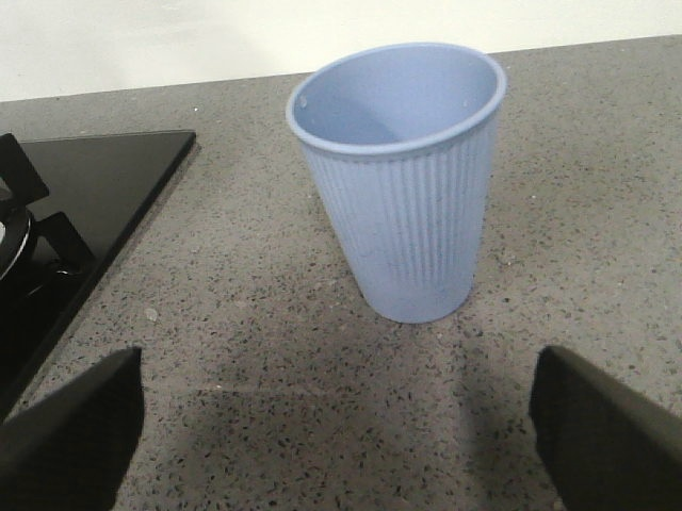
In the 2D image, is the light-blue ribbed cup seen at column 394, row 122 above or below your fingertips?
Above.
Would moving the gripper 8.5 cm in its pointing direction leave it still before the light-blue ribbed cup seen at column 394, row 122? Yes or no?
Yes.
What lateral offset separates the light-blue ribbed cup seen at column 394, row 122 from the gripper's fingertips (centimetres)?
2.5 cm to the right.
